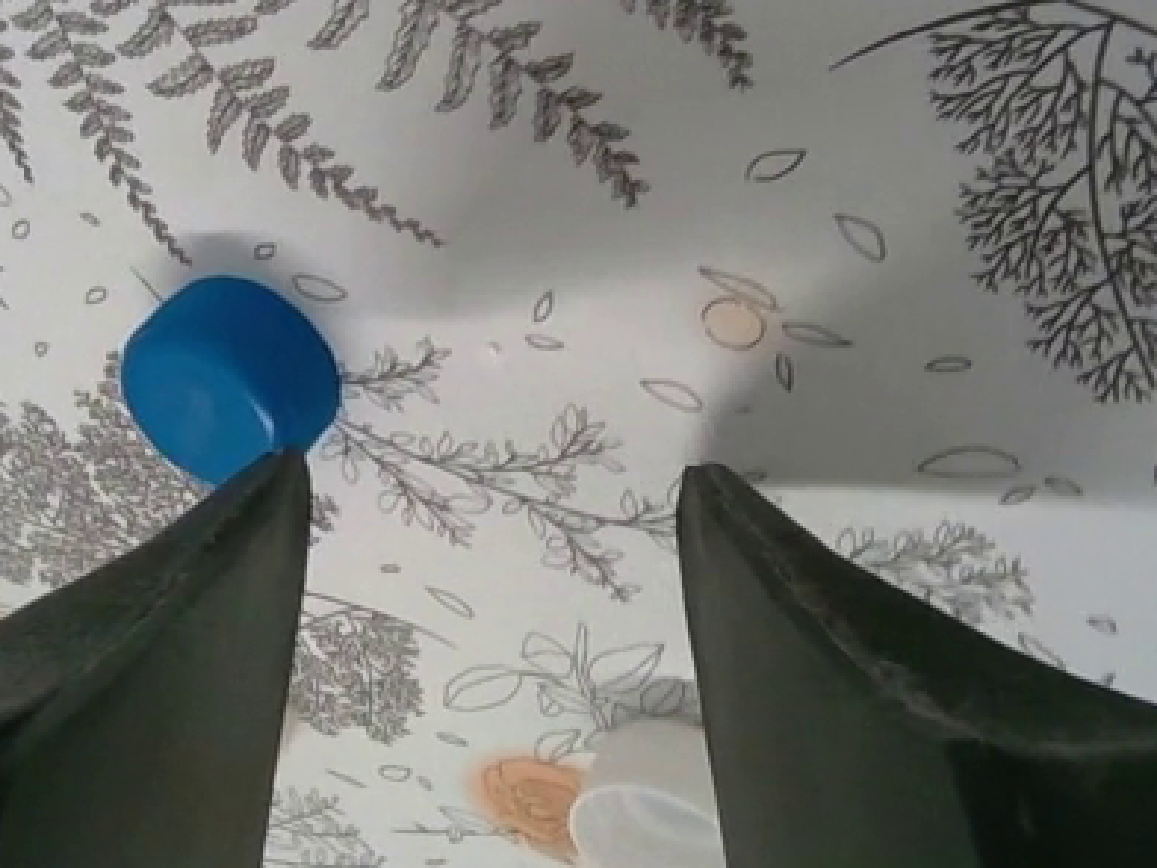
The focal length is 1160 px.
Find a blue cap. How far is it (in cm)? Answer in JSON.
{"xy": [228, 379], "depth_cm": 16.1}
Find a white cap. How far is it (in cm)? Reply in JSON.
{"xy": [650, 807], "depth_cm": 18.9}
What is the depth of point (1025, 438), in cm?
13.1
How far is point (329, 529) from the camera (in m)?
0.192
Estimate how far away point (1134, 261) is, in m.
0.115
